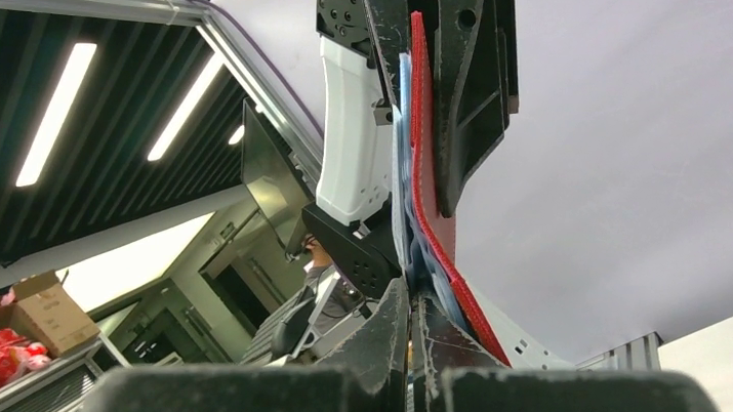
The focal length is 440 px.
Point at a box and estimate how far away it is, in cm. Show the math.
Location: (44, 316)
Edge pixels: (15, 295), (61, 354)
Apparent size = √((61 − 15)² + (354 − 295)²) = 75 px
Physical size ≈ 46.2 cm
Distance = focal length × physical size / apparent size = 440 × 46.2 / 75 = 271.0 cm
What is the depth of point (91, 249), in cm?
360.0
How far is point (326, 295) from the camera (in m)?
0.666
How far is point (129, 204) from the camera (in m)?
3.676
